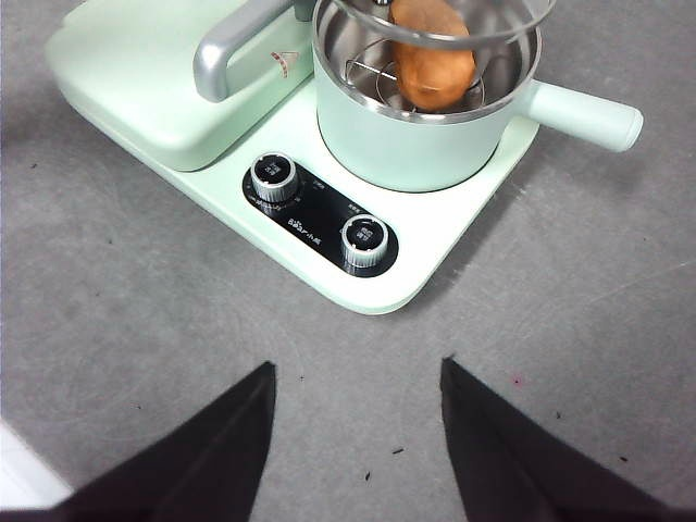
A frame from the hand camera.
depth at the orange-brown potato at pixel (433, 59): 335 millimetres.
sideways offset of the pot at pixel (420, 141) from fingertips: Right 41 millimetres.
the orange-brown potato at pixel (433, 59) offset from gripper (L/R): Right 52 millimetres.
the pot at pixel (420, 141) approach depth from the fingertips: 222 millimetres.
